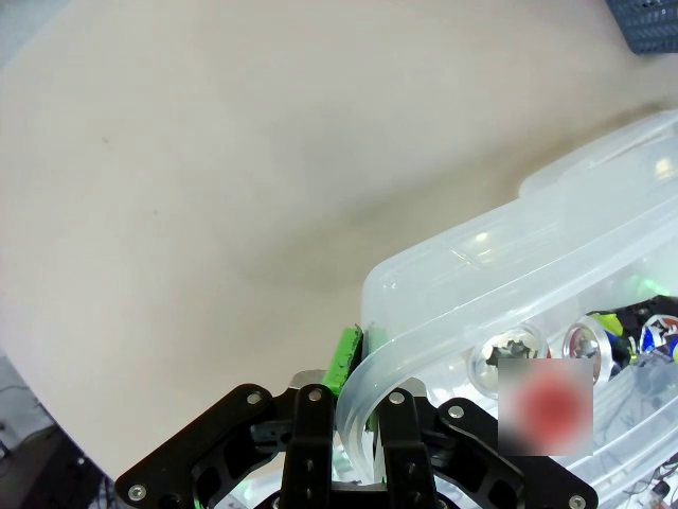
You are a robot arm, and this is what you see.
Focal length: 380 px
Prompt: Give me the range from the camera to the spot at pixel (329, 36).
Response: 30.7 centimeters.

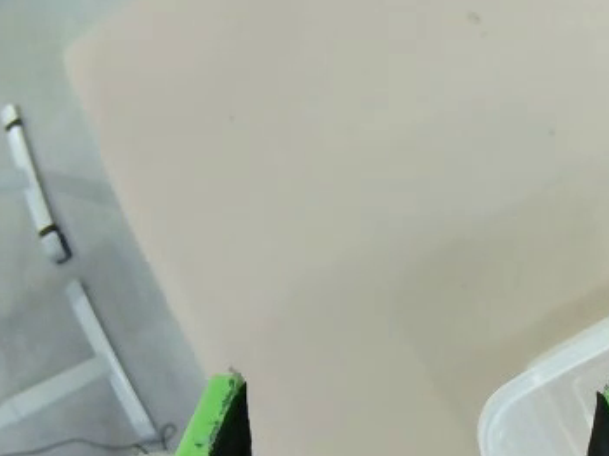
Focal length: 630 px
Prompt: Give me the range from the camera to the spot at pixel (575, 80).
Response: 37.0 centimeters.

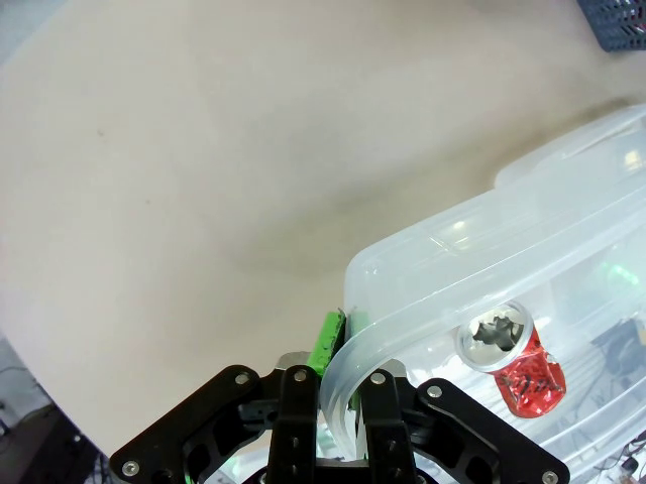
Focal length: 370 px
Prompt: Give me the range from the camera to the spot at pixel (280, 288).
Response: 37.8 centimeters.

